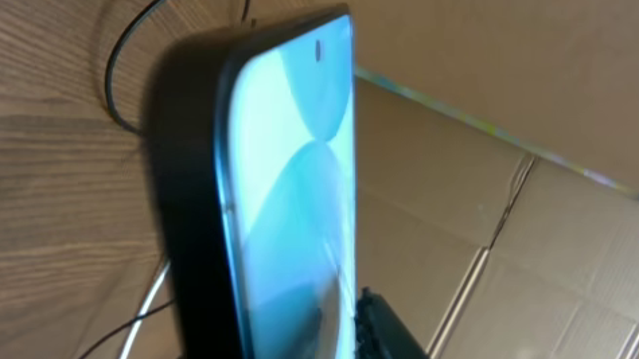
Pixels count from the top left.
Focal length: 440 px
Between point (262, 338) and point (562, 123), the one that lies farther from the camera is point (562, 123).
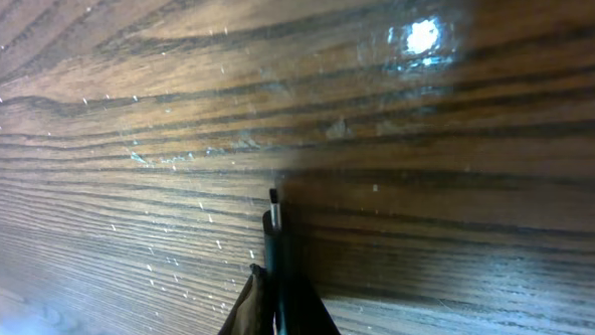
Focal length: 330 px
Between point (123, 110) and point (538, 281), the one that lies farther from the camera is point (123, 110).
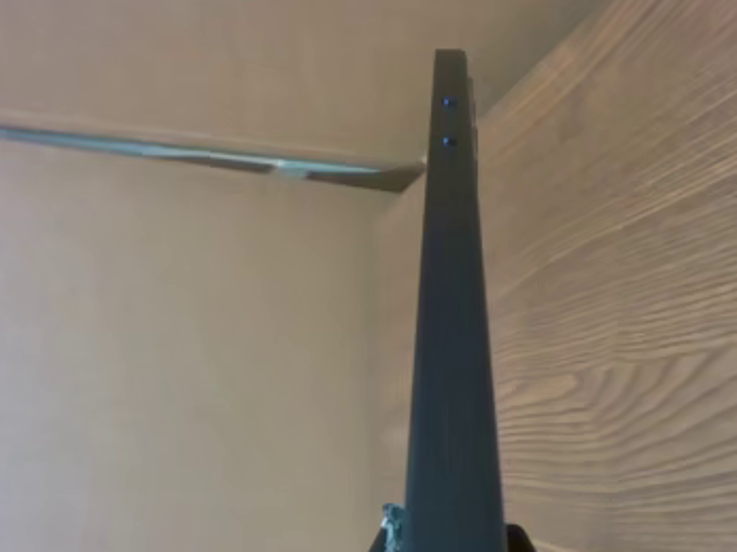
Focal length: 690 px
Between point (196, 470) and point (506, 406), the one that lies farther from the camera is point (196, 470).
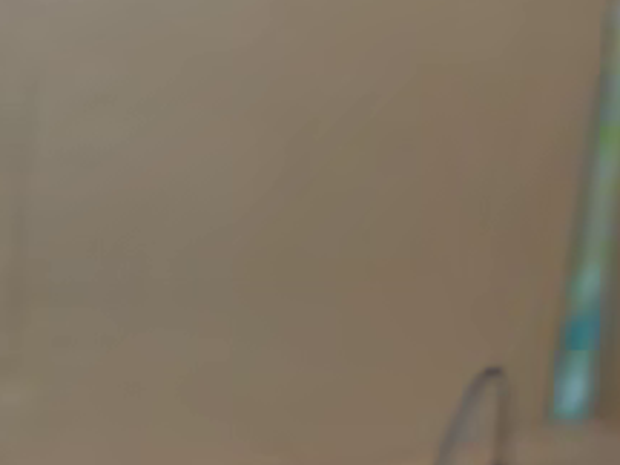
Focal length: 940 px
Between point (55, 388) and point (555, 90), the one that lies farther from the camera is point (555, 90).
